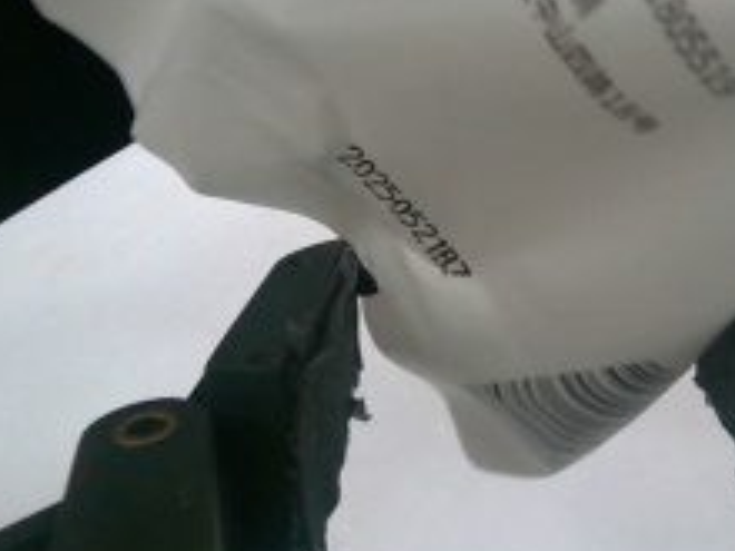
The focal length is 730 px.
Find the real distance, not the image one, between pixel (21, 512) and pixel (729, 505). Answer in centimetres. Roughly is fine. About 20 cm.
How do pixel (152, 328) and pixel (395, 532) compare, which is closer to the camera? Pixel (395, 532).
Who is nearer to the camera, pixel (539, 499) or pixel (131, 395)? Pixel (539, 499).
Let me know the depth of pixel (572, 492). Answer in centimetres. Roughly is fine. About 18 cm.
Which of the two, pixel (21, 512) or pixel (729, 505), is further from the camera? Pixel (21, 512).
